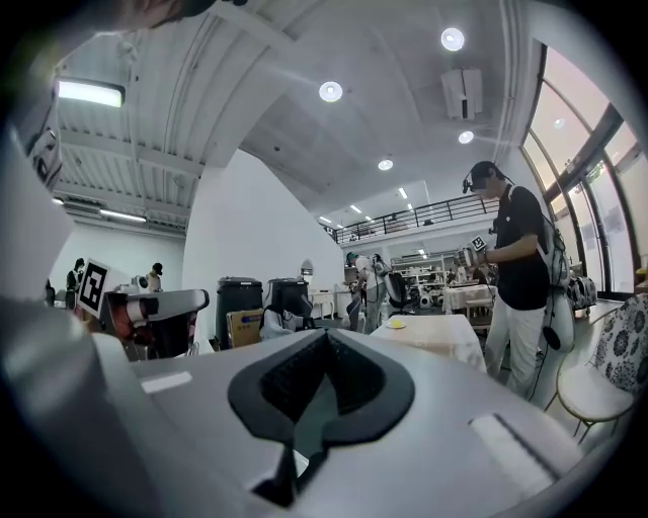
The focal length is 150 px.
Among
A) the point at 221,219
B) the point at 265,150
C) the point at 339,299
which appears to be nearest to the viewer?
the point at 221,219

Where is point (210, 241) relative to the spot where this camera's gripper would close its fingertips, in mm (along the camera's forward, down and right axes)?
(1543, -230, -1482)

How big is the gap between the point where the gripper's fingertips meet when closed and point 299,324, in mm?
1609

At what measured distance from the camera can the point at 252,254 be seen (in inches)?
92.99

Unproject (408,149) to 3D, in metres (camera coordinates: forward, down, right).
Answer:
(4.632, -3.962, 3.006)

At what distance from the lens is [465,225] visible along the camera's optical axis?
161.08 inches

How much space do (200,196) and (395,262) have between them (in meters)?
6.27

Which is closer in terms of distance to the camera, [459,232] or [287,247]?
[287,247]

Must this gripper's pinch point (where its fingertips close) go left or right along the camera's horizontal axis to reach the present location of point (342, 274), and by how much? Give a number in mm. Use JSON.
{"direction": "right", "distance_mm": 484}

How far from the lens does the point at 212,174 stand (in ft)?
4.83

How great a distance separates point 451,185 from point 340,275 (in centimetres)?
601.7

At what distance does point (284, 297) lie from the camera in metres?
2.25

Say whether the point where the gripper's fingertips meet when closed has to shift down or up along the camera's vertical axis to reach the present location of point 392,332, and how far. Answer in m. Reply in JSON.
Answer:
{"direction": "down", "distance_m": 0.457}

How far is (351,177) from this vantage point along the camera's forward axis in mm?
6612

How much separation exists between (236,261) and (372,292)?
6.700ft

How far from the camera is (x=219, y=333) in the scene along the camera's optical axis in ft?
4.72

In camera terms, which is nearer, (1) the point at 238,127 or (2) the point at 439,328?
(2) the point at 439,328

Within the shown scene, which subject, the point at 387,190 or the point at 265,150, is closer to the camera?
the point at 265,150

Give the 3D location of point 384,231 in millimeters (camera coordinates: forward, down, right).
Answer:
(6247, -1029, 2403)

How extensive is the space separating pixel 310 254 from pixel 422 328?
3.06 meters

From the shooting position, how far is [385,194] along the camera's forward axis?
6.76 meters

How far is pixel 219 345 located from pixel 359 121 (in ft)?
20.64

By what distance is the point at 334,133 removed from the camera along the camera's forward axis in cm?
439.0

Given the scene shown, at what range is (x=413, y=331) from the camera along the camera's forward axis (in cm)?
85.9

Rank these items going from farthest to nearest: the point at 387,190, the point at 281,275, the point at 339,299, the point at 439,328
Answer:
1. the point at 387,190
2. the point at 339,299
3. the point at 281,275
4. the point at 439,328

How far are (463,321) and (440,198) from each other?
668.3cm

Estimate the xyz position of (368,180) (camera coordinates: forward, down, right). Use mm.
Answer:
(6472, -3427, 1839)
